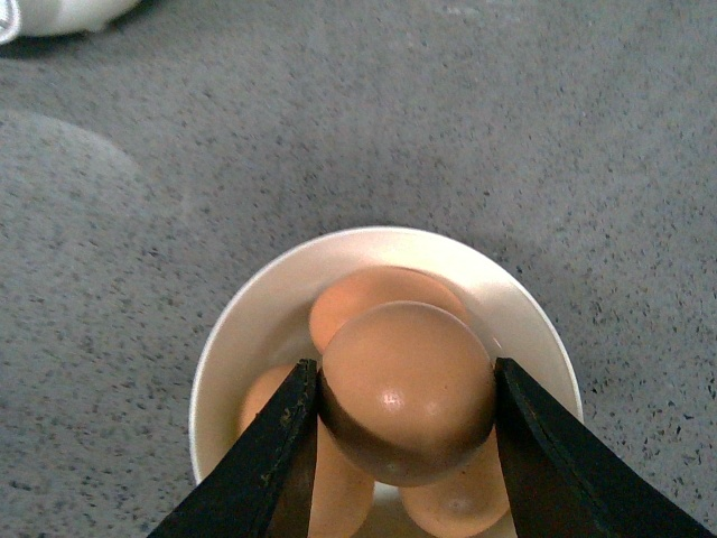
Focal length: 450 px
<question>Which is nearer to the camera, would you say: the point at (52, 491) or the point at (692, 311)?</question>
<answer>the point at (52, 491)</answer>
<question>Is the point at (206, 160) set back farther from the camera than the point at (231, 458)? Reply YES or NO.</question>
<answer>YES</answer>
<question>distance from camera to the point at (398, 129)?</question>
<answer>approx. 23.4 centimeters</answer>
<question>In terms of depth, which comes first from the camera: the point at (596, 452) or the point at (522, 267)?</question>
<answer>the point at (596, 452)</answer>
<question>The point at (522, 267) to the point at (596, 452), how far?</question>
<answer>approx. 14.2 centimeters</answer>
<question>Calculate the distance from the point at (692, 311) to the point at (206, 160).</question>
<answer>approx. 23.8 centimeters</answer>
